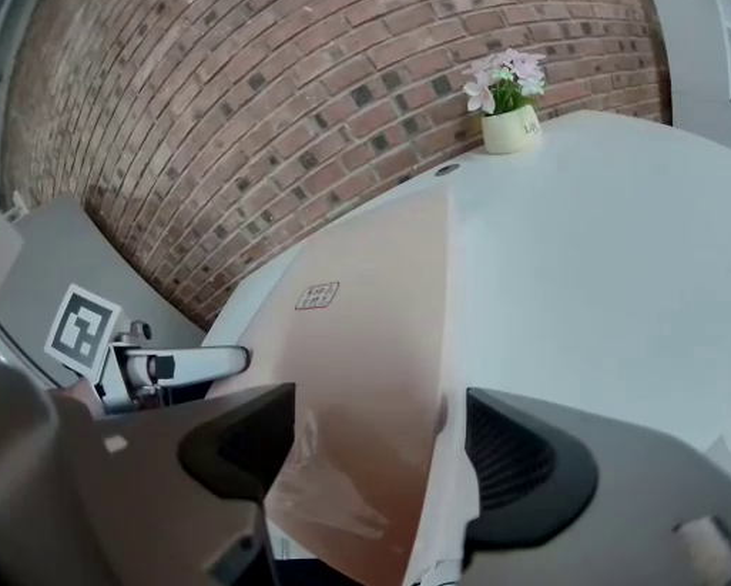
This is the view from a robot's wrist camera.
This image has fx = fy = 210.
the folder at (375, 352) depth (from camera) = 106 millimetres
the surface at (285, 208) observed depth = 559 millimetres
the surface at (274, 218) depth (from camera) = 576 millimetres
sensor-to-surface at (576, 322) distance = 111 millimetres
farther target (the surface at (251, 106), the surface at (536, 360)) = the surface at (251, 106)
distance camera to the surface at (308, 405) = 105 millimetres
the surface at (421, 344) camera distance = 98 millimetres
